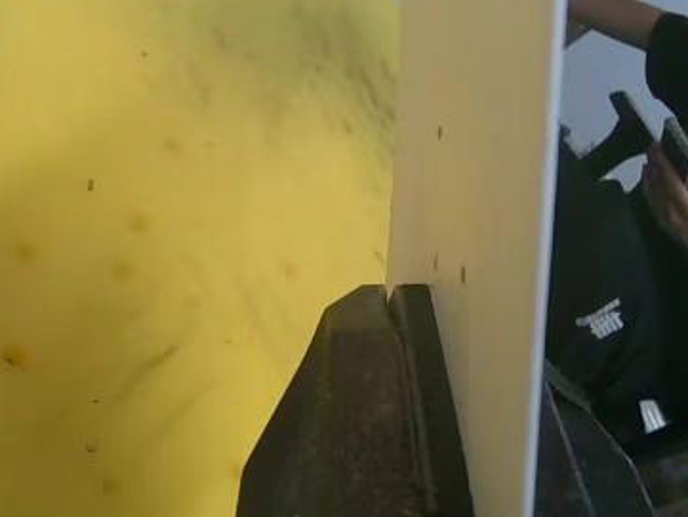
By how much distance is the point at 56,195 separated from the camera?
17.0cm

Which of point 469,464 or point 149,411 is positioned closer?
point 469,464

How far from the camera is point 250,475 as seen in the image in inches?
2.59

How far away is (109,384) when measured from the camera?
0.154 m

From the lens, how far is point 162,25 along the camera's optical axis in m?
0.238

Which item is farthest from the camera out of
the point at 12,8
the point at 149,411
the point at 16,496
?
the point at 12,8

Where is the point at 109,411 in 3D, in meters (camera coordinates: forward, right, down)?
(0.151, -0.047, 0.031)

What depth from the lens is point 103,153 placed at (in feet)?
0.618

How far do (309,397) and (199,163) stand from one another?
159 millimetres

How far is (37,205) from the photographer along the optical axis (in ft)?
0.539

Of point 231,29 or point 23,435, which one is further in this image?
point 231,29

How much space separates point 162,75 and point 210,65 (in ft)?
0.087

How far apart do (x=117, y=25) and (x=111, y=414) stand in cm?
12.3

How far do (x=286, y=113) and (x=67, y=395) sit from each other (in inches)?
5.97

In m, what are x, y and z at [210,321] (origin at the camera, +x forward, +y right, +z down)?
(0.187, -0.033, 0.016)

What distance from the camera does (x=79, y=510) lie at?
0.135 meters

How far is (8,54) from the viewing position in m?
0.182
